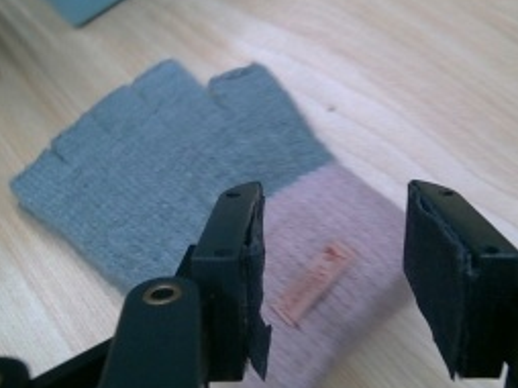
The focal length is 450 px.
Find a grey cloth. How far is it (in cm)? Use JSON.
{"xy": [125, 182], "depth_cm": 19.1}
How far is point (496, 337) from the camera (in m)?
0.072
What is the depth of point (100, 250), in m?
0.180
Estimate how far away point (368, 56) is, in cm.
22.7
